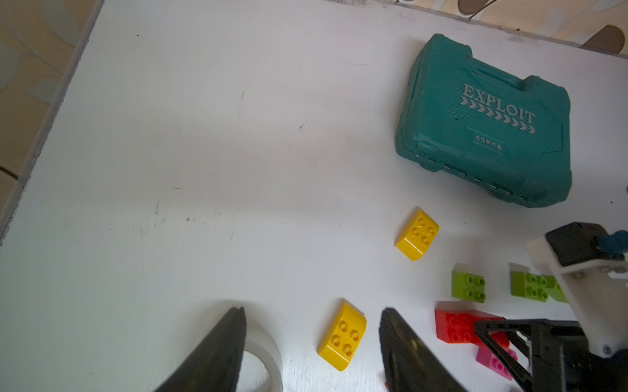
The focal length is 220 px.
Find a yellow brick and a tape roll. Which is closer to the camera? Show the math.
Yellow brick: at (339, 346), depth ≈ 24.2 cm
Tape roll: at (260, 345), depth ≈ 21.3 cm
Comparison: 21.3 < 24.2
Closer to the camera: tape roll
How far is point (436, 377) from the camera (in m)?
0.059
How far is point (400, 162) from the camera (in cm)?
33.3
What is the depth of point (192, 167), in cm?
28.7
